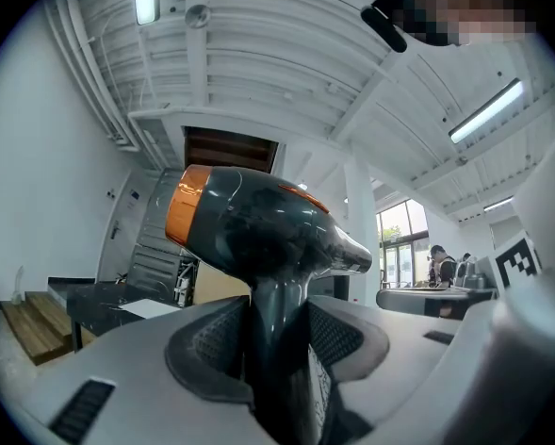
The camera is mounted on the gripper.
How much further away from here is the point at (285, 98) than the point at (194, 243)?
1) 1.3 metres
2) 2.6 metres
-> 1
How far is the point at (254, 186) from where the picture was taken? Report lengths in meters. No need to be exact.
-> 0.1 metres.
From the camera, how far is the point at (225, 119)?
1) 1.4 metres
2) 0.9 metres
-> 1
From the camera, how far is the point at (176, 124)?
1) 1.4 metres
2) 0.7 metres
3) 0.4 metres
-> 1
Tell me the distance between the camera and the point at (305, 111).
1) 6.7 metres
2) 1.5 metres
3) 3.1 metres
4) 0.7 metres
-> 2
Distance of the point at (323, 121) from the lens?
1) 2.6 metres
2) 1.6 metres
-> 2
Give the 3D distance separating the point at (254, 186) and the point at (225, 119).
1) 1.0 metres
2) 1.9 metres
-> 2
How far is the point at (305, 111) located from the point at (323, 121)?
1) 0.5 metres
2) 0.9 metres
3) 0.3 metres
-> 3
